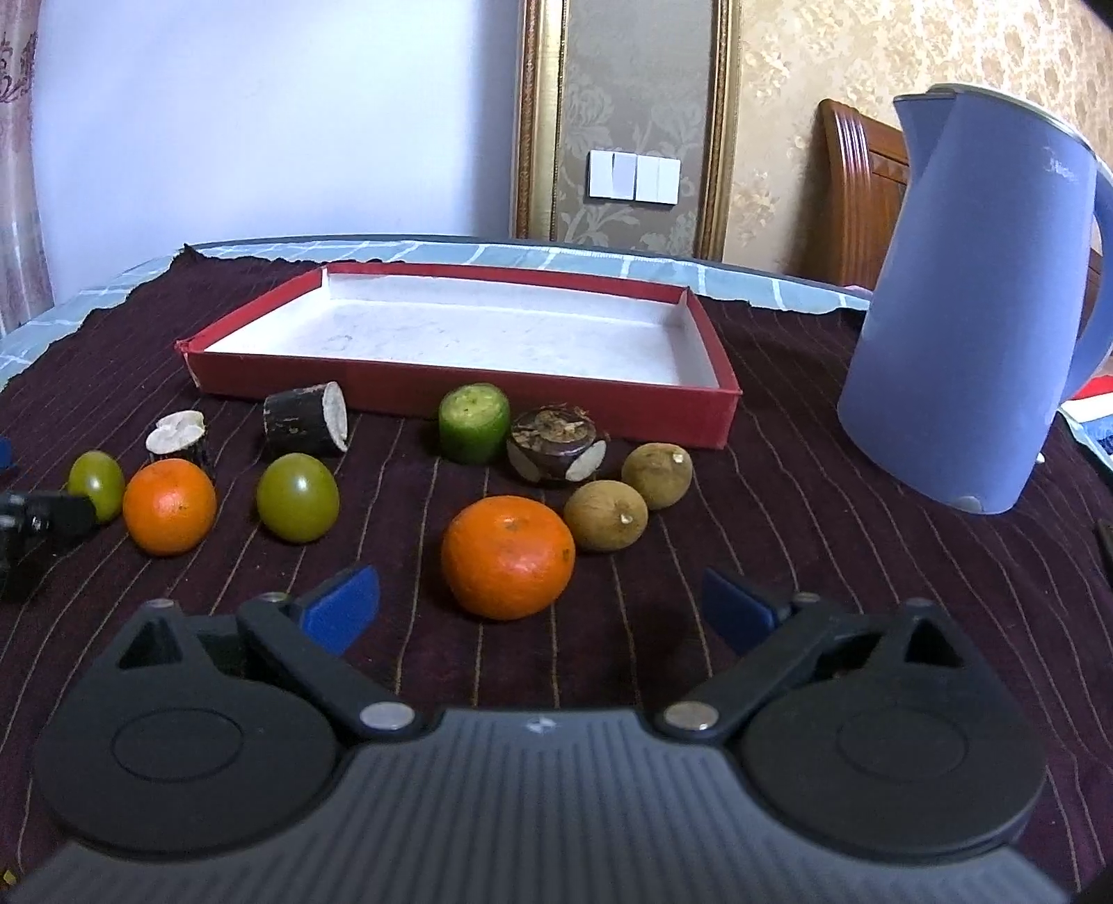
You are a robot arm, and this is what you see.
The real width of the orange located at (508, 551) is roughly 4.3 cm.
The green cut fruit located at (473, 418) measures 3.2 cm across.
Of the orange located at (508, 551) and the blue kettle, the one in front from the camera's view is the orange.
